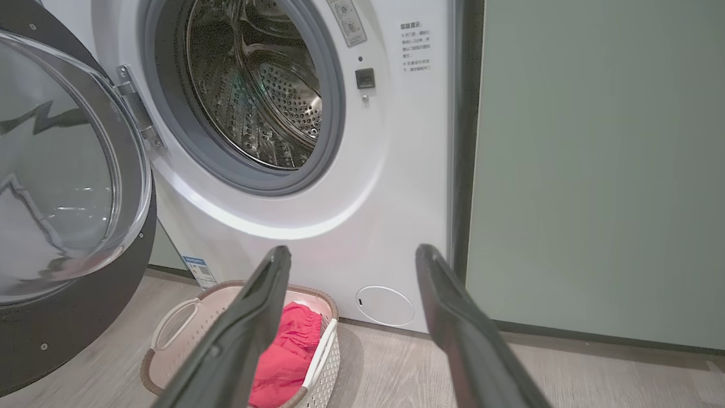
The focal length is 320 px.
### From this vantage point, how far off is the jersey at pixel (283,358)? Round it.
About 47 centimetres

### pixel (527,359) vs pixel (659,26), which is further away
Pixel (527,359)

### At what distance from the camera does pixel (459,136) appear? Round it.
About 40 centimetres

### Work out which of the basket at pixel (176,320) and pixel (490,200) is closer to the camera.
Pixel (490,200)

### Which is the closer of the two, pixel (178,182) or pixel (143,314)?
Pixel (178,182)

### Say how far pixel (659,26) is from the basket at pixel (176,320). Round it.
About 76 centimetres

